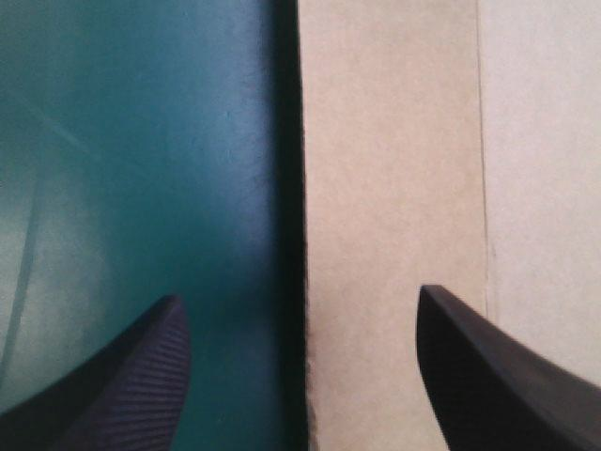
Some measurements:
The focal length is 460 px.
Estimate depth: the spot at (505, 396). approx. 7.4 centimeters
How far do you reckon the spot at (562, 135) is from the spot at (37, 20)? approx. 24.3 centimeters
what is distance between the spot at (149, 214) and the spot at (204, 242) approx. 2.5 centimeters
